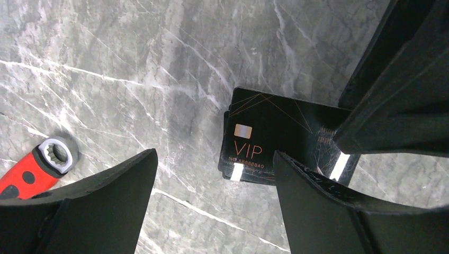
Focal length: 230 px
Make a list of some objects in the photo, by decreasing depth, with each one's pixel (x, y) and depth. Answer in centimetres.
- red ratchet wrench: [41, 169], 19.7 cm
- black VIP card: [258, 124], 15.2 cm

